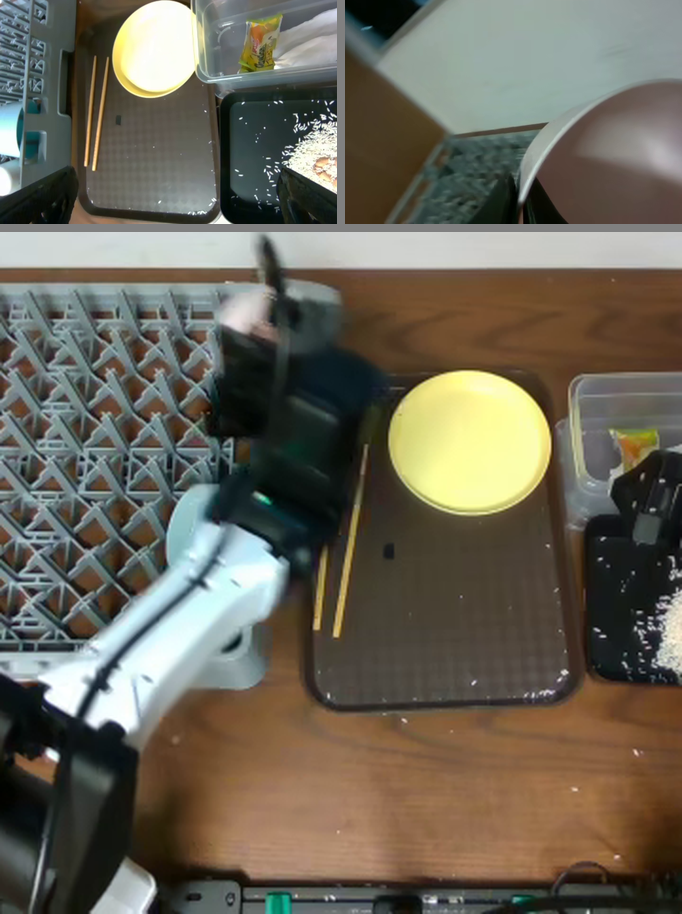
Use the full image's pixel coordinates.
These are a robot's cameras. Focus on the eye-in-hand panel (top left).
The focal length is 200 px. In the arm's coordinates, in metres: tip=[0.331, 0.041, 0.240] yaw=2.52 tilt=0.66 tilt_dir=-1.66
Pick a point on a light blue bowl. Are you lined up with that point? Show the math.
Light blue bowl: at (5, 127)
Spot straight below the gripper: (232, 152)
Gap right in the picture ≈ -0.373 m
Gap up in the picture ≈ 0.039 m
Picture right, in the arm's axes = (cos(yaw), sin(yaw)) = (cos(2.52), sin(2.52)) = (-0.813, 0.582)
Picture up, in the arm's axes = (-sin(yaw), cos(yaw)) = (-0.582, -0.813)
Move = gap right × picture right + gap up × picture up = -0.373 × (-0.813, 0.582) + 0.039 × (-0.582, -0.813) = (0.281, -0.249) m
Target = tip + move = (0.331, 0.041) + (0.281, -0.249) = (0.612, -0.208) m
Length of the move = √(0.281² + (-0.249)²) = 0.375 m
Lined up (within 0.02 m)? 0.375 ≥ 0.02, so no
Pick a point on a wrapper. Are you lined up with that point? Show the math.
Wrapper: at (261, 40)
Spot straight below the gripper: (232, 152)
Gap right in the picture ≈ 0.049 m
Gap up in the picture ≈ 0.157 m
Picture right, in the arm's axes = (cos(yaw), sin(yaw)) = (cos(2.52), sin(2.52)) = (-0.813, 0.582)
Picture up, in the arm's axes = (-sin(yaw), cos(yaw)) = (-0.582, -0.813)
Move = gap right × picture right + gap up × picture up = 0.049 × (-0.813, 0.582) + 0.157 × (-0.582, -0.813) = (-0.131, -0.099) m
Target = tip + move = (0.331, 0.041) + (-0.131, -0.099) = (0.200, -0.058) m
Length of the move = √((-0.131)² + (-0.099)²) = 0.164 m
Lined up (within 0.02 m)? 0.164 ≥ 0.02, so no
